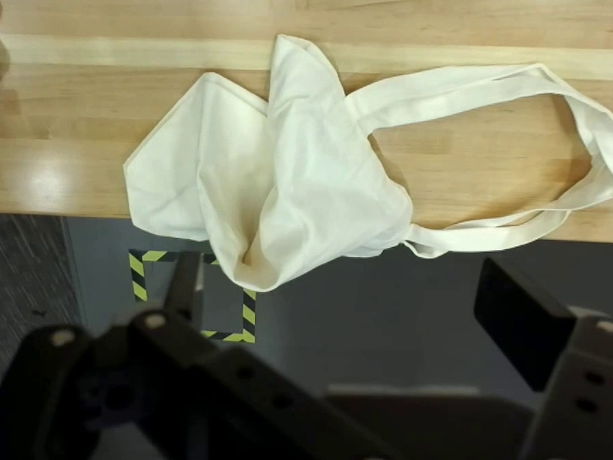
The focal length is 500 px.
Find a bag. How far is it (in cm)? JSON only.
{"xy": [258, 178], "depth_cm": 51.3}
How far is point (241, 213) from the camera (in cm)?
51.2
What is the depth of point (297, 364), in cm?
207.0
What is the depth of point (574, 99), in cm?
43.0
